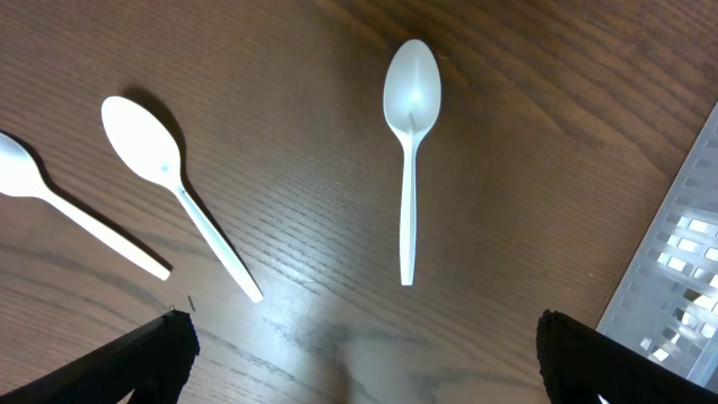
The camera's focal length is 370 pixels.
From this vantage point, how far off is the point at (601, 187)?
In camera coordinates, the point at (601, 187) has a depth of 26.1 cm.

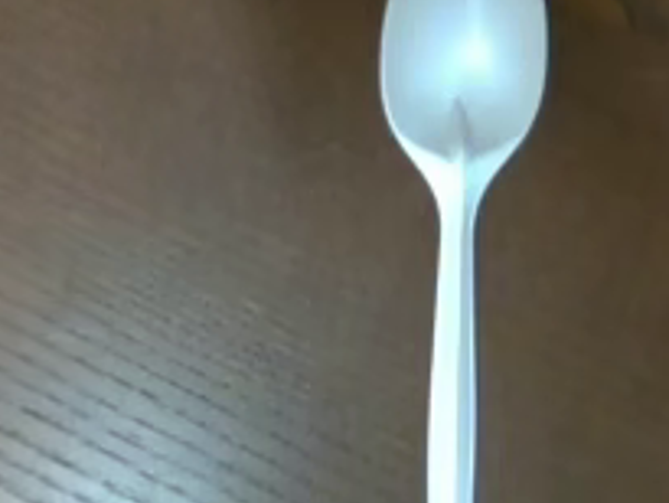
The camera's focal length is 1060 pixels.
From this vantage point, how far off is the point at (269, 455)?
In camera coordinates, the point at (269, 455) has a depth of 26.3 cm.

